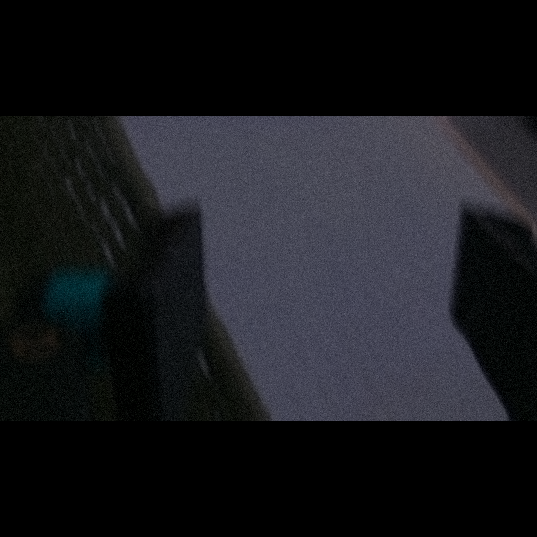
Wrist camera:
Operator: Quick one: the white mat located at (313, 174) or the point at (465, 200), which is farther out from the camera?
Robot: The point at (465, 200).
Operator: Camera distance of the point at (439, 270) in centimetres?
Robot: 45.2 centimetres.
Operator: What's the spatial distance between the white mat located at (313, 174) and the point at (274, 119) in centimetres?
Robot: 6.4 centimetres.
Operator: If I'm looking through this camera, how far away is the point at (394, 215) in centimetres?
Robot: 46.5 centimetres.
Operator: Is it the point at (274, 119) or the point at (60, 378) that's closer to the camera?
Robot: The point at (60, 378).
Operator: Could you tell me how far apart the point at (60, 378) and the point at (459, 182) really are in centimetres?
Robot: 58.1 centimetres.
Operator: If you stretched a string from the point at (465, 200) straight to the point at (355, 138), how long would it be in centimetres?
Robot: 14.8 centimetres.
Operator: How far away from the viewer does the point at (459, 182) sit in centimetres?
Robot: 57.9 centimetres.
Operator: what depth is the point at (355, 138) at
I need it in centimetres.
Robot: 51.3 centimetres.
